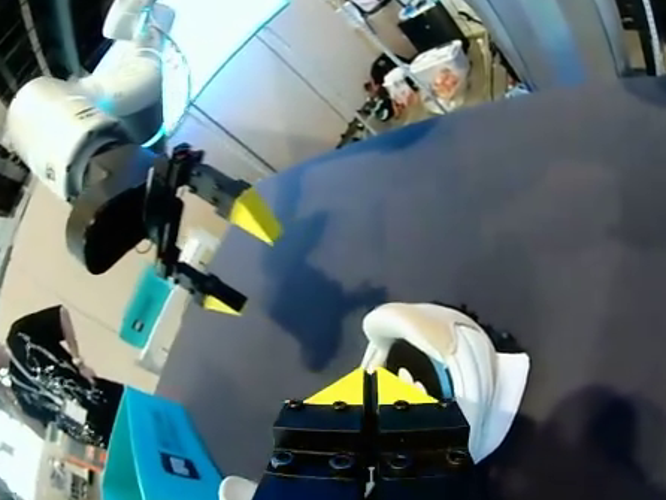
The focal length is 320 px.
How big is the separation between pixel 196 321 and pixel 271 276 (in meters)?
0.34

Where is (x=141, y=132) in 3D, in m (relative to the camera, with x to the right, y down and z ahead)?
(-0.225, -0.133, 0.297)

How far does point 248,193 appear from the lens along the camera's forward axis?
0.708 feet

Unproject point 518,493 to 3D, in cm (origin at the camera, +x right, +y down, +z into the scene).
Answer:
(11.9, 16.8, 13.8)

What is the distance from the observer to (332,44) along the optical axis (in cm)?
235.5

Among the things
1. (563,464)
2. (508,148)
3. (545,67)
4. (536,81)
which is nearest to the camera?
(563,464)

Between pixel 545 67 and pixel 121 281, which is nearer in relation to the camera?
pixel 545 67

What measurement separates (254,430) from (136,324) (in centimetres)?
139.4

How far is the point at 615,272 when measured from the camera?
6.51 inches

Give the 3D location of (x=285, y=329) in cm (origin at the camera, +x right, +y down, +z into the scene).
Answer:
(-6.9, 11.3, 44.3)

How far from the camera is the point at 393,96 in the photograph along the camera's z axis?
7.390 feet

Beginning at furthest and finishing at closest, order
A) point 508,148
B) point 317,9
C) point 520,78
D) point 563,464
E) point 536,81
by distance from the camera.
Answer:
point 317,9 > point 520,78 > point 536,81 > point 508,148 > point 563,464

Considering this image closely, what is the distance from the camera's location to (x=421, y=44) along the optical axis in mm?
2078

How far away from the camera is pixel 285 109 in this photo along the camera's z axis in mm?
2253

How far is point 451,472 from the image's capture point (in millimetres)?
58

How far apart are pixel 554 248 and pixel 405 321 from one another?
0.17 m

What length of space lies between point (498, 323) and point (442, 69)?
2.15 m

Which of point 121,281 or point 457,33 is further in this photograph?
point 457,33

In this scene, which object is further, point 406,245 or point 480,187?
point 406,245

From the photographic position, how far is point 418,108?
2.14m

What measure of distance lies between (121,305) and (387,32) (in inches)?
121.53

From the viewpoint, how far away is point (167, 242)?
0.854 ft

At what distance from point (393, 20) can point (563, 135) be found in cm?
281.2
